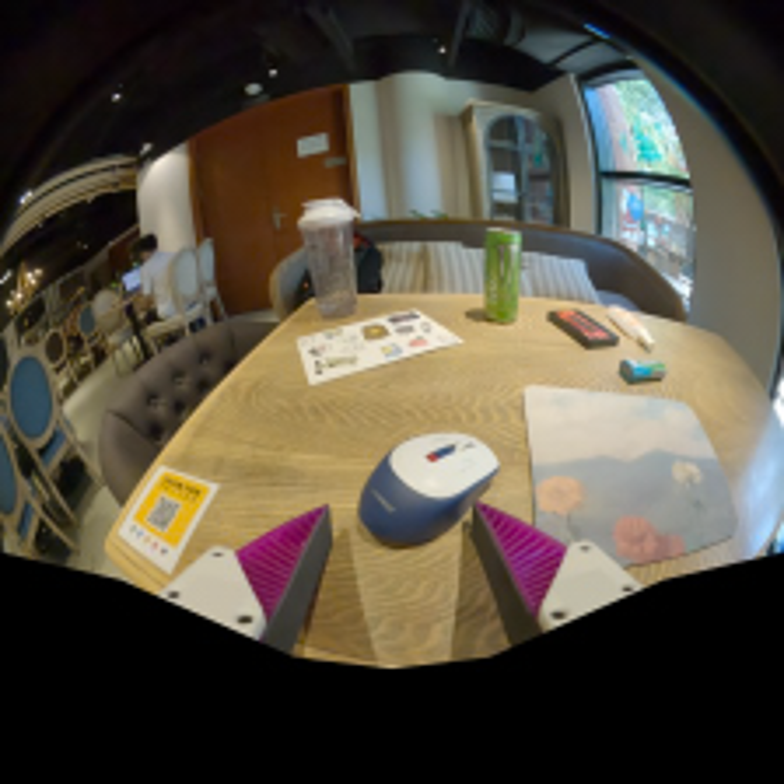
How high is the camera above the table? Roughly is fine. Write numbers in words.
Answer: One hundred ninety-five millimetres.
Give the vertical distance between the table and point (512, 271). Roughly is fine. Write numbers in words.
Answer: Eighty-nine millimetres.
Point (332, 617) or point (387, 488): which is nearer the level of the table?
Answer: Point (332, 617).
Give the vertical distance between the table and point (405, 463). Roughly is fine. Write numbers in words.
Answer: Thirty-six millimetres.
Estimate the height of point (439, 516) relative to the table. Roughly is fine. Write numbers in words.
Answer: Twenty-two millimetres.
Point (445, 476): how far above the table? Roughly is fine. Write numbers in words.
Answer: Thirty-three millimetres.
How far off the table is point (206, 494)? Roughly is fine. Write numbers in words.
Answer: Zero millimetres.
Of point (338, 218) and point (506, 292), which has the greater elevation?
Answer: Point (338, 218).
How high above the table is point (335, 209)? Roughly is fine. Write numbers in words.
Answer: Two hundred millimetres.
